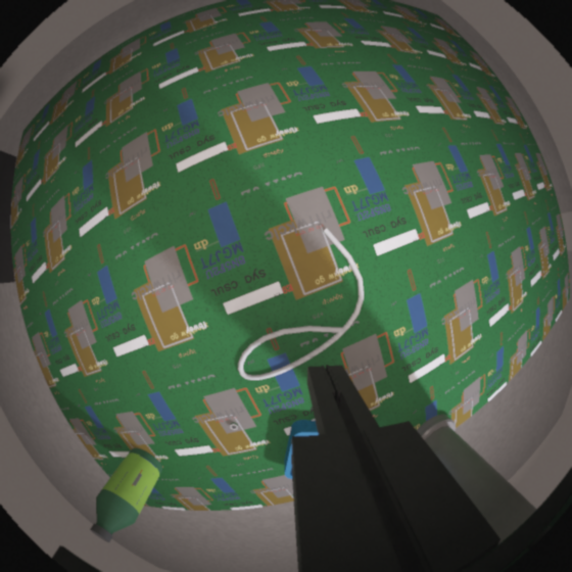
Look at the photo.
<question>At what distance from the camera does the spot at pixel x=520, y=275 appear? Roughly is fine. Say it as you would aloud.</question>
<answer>Ten inches</answer>
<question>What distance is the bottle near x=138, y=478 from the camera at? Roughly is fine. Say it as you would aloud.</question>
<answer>Seven inches</answer>
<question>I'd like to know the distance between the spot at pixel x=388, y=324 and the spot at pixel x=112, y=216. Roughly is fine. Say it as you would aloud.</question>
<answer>Fifteen inches</answer>
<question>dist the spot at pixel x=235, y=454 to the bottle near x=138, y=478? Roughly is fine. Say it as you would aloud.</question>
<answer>Six inches</answer>
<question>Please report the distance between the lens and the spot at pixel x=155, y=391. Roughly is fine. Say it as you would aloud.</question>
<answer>Nine inches</answer>
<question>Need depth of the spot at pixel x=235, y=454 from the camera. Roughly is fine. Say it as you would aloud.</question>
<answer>Ten inches</answer>
